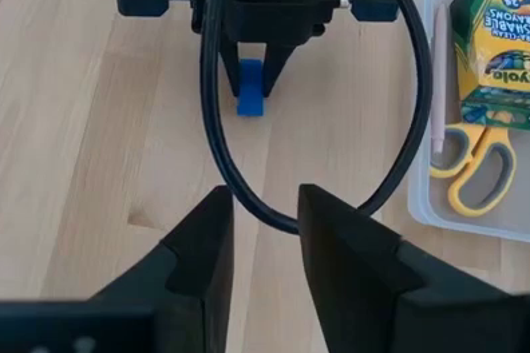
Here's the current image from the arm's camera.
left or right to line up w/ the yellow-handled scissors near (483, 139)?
The answer is right.
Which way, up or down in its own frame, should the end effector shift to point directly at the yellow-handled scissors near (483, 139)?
Go down.
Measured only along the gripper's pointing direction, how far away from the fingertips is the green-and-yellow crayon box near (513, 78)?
226 millimetres.
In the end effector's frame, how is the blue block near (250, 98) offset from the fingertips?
Shift 7 millimetres right, 41 millimetres down and 235 millimetres forward.
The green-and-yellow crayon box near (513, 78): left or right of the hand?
I'd say right.
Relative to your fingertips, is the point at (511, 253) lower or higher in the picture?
The point at (511, 253) is lower in the picture.
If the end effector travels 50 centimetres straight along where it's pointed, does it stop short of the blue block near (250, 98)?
no
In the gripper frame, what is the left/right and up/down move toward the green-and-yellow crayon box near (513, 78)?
Go 208 millimetres right and 22 millimetres down.
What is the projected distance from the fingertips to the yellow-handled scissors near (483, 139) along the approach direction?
That'd be 223 millimetres.
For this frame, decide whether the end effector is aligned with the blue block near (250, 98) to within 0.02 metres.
no
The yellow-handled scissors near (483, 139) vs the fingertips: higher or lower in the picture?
The yellow-handled scissors near (483, 139) is higher in the picture.
